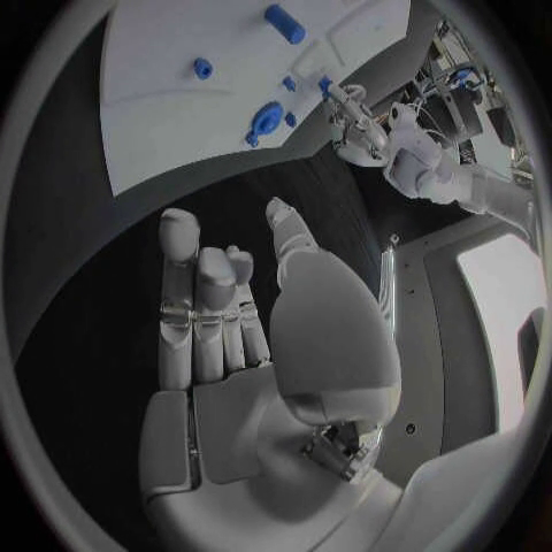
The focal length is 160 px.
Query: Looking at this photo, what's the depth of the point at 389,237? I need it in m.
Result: Roughly 2.269 m.
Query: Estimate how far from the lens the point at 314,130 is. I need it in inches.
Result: Depth: 15.8 in.
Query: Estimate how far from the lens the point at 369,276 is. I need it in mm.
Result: That's 1651 mm.
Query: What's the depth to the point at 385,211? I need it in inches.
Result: Estimated at 84.6 in.
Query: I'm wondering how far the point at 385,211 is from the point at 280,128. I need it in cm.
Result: Approximately 277.3 cm.
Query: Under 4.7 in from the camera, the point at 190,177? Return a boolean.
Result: false
